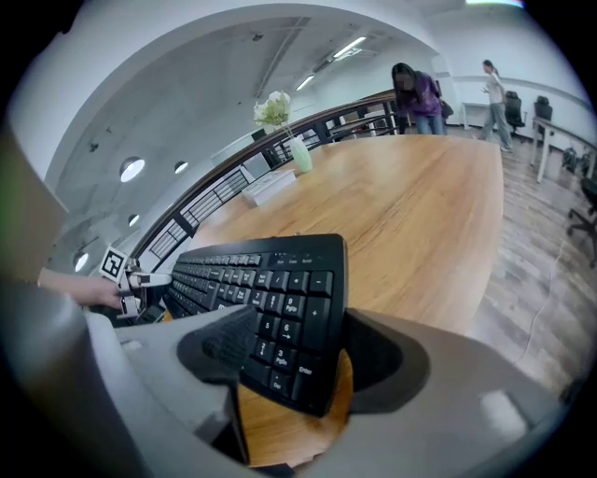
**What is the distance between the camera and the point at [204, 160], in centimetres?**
441.8 centimetres

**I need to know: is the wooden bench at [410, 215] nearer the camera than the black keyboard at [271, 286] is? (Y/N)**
N

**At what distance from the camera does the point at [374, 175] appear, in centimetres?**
27.0 centimetres

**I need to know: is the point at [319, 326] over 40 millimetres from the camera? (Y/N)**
Y

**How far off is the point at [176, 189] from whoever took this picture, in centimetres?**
425.6 centimetres

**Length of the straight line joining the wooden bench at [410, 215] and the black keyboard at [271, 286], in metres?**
0.187 metres

